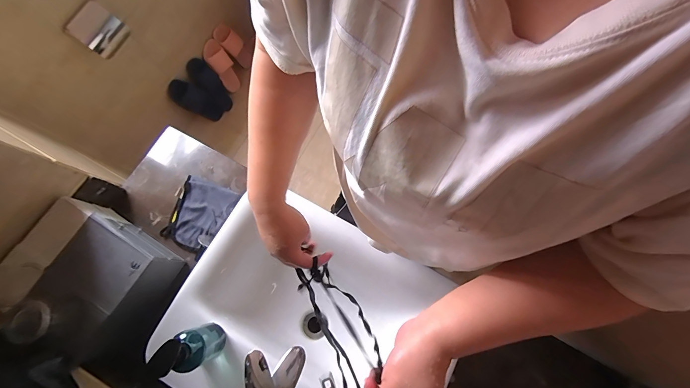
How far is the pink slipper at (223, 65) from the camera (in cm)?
155.0
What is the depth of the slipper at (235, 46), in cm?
155.6
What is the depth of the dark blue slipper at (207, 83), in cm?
152.9
